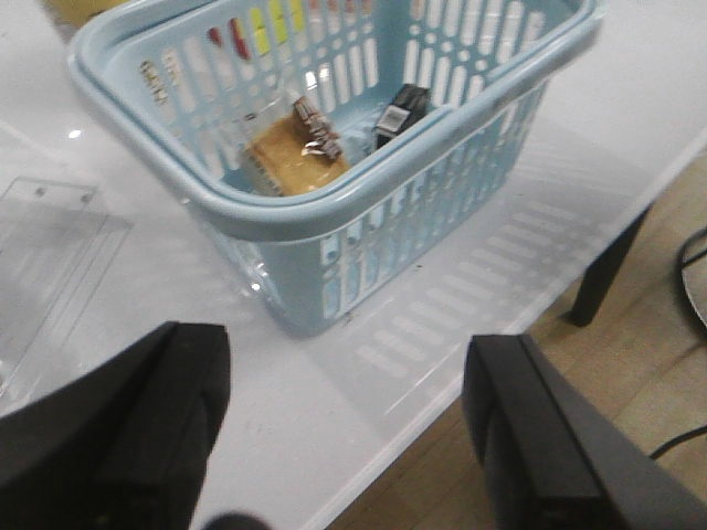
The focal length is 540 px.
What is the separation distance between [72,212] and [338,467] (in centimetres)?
33.3

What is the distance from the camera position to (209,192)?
257 mm

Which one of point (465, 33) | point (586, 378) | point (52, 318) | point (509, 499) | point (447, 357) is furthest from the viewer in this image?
point (586, 378)

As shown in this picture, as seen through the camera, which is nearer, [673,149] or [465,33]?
[465,33]

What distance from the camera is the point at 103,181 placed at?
52.0 cm

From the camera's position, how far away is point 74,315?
1.419ft

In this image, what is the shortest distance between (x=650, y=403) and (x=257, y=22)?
116.5 centimetres

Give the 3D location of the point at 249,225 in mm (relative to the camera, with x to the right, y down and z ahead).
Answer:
(-49, -7, 252)

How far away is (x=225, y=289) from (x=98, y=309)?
10.0cm

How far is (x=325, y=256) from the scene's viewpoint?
33.3cm

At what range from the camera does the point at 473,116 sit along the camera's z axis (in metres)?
0.290

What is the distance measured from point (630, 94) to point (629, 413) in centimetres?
84.9

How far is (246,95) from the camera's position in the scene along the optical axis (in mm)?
451

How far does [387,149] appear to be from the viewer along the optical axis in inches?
10.84

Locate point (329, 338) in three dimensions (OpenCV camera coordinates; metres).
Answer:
(-0.019, 0.075, 0.413)

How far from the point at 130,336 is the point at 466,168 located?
283 millimetres

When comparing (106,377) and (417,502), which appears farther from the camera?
(417,502)

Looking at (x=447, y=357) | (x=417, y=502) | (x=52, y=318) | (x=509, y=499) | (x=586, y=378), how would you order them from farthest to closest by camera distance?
(x=586, y=378) > (x=417, y=502) > (x=52, y=318) > (x=447, y=357) > (x=509, y=499)

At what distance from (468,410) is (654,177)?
0.478m

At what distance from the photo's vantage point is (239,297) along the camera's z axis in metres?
0.438

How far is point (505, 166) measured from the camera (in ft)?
1.482

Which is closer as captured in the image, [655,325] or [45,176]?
[45,176]

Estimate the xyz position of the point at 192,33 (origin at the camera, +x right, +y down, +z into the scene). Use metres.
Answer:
(-0.115, -0.147, 0.389)
